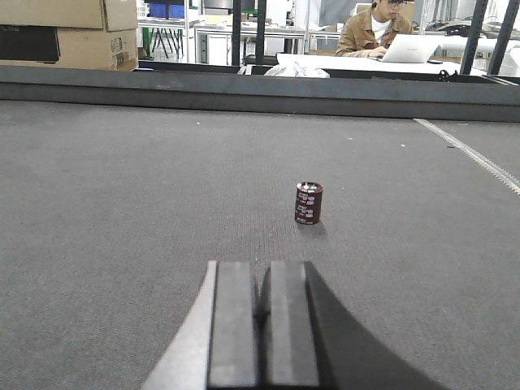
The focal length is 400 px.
> Quick one: depth of the capacitor at (309, 204)?
44.9 centimetres
> is the capacitor at (309, 204) thinner than 4 centimetres across
True or false?
true
> Quick question, how long is the capacitor at (309, 204)?
4.8 centimetres
